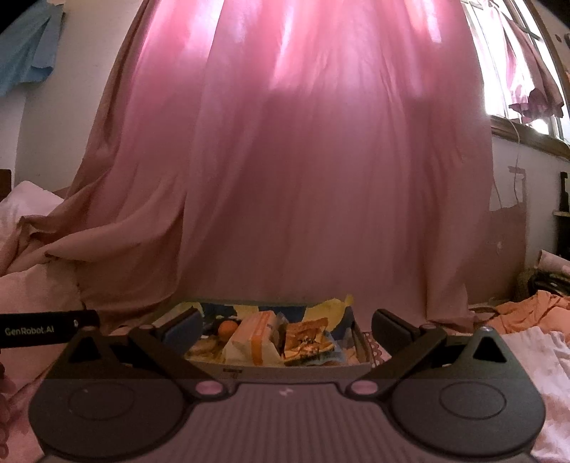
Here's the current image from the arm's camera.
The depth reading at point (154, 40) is 18 inches.
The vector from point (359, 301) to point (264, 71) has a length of 24 inches.
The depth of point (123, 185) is 20 inches.
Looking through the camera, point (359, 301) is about 23 inches away.
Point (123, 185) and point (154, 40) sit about 15 inches from each other.
